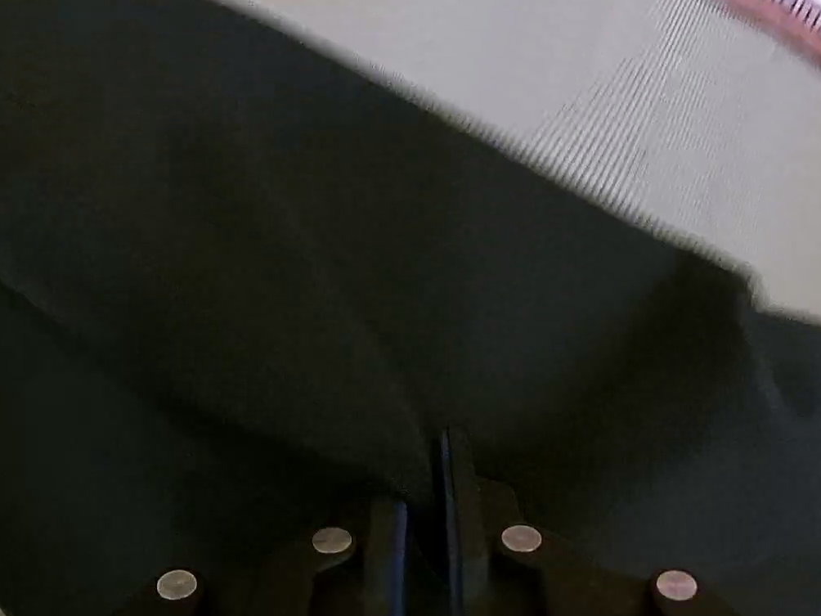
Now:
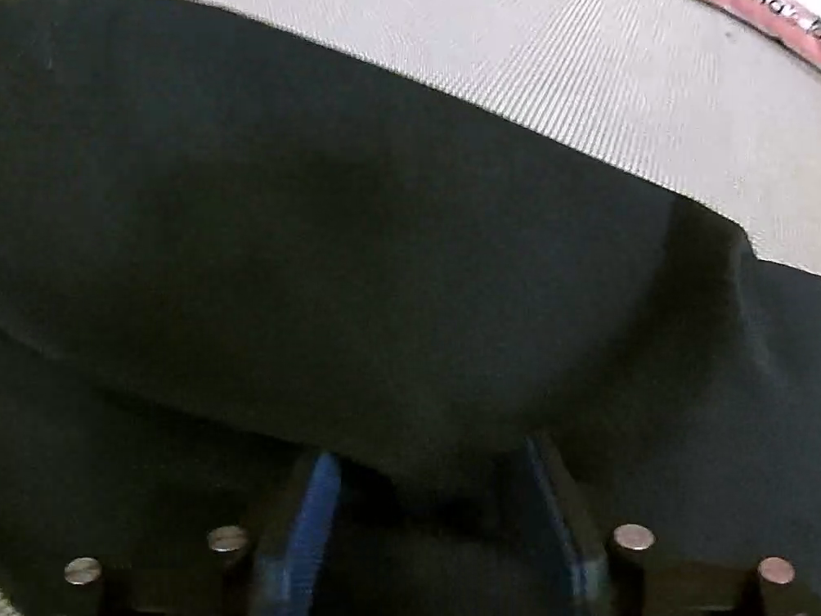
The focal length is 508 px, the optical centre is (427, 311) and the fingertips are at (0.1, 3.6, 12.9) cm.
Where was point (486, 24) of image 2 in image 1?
[508, 41]
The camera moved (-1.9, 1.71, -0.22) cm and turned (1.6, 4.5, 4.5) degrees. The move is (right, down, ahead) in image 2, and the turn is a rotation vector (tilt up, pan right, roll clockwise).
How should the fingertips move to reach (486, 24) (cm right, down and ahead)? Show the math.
Match in image 1: (508, 41)
Lens distortion: large, but it has little effect on this depth
Corrected for the turn = (508, 41) rotated by (-1.6, -4.5, -4.5) degrees = (446, 57)
Parallax in x = 446 - 486 = -40 px
Pixels from centre = 446 - 427 = 19 px
Depth = (focal length · move right - pixels from centre · move ahead) / parallax = (508 · (-1.9) - 19 · (-0.22)) / (-40) = (-965.2 - (-4.18)) / (-40) = -961.02 / (-40) = 24.0 cm
Right of the camera ≈ 3.2 cm
Down from the camera ≈ -15.4 cm
From the fingertips = (right, down, depth) - fingertips = (3.2, -15.4, 24.0) - (0.1, 3.6, 12.9) = (3.1, -19.0, 11.1) cm
Between the fingers? no
